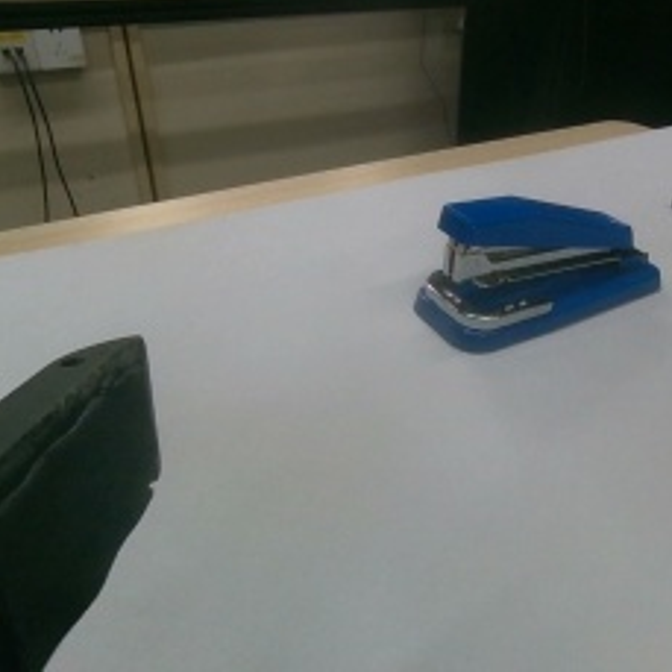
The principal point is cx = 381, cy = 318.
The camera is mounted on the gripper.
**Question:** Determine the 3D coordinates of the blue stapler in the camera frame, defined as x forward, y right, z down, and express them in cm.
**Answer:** (31.7, 8.3, -2.7)

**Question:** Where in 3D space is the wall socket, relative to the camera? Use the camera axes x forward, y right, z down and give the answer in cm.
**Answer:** (124.3, -64.6, -52.8)

